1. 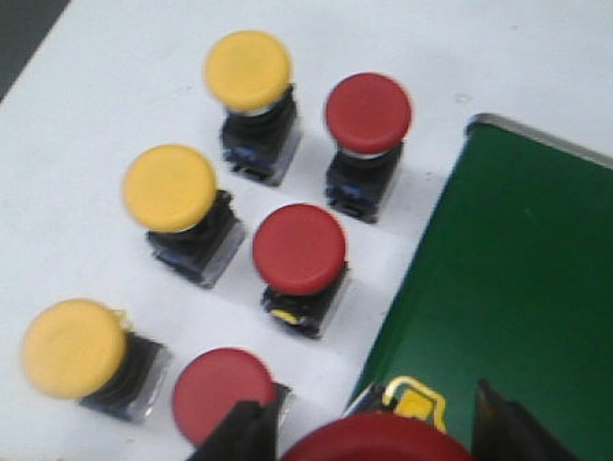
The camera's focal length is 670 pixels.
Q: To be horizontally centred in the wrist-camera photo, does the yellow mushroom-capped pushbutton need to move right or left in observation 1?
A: Right.
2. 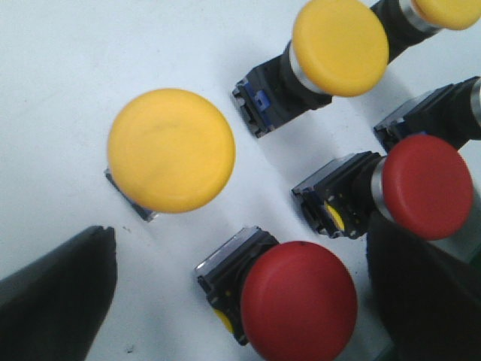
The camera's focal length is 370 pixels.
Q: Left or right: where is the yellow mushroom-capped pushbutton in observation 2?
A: Right.
